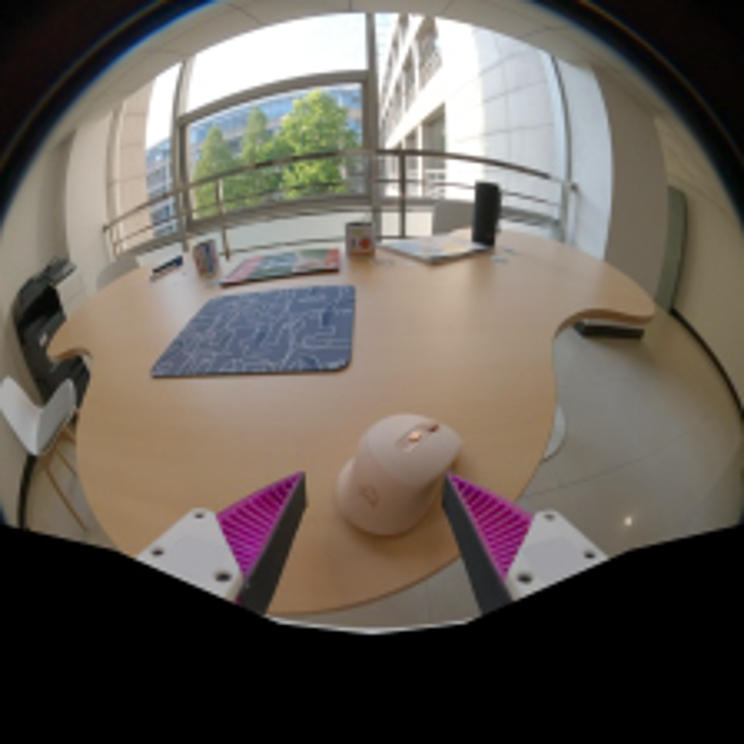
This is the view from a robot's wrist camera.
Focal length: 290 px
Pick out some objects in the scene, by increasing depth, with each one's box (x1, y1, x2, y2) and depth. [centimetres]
- beige computer mouse: [335, 415, 462, 535], 17.9 cm
- dark blue mouse pad: [153, 286, 355, 379], 40.2 cm
- small patterned can: [345, 223, 375, 256], 63.7 cm
- colorful book: [219, 249, 339, 286], 65.7 cm
- small patterned can: [193, 239, 219, 276], 66.1 cm
- open magazine: [382, 236, 495, 262], 70.8 cm
- black rectangular speaker: [472, 183, 502, 246], 75.4 cm
- white chair: [541, 405, 565, 462], 114.5 cm
- white chair: [432, 199, 475, 236], 142.3 cm

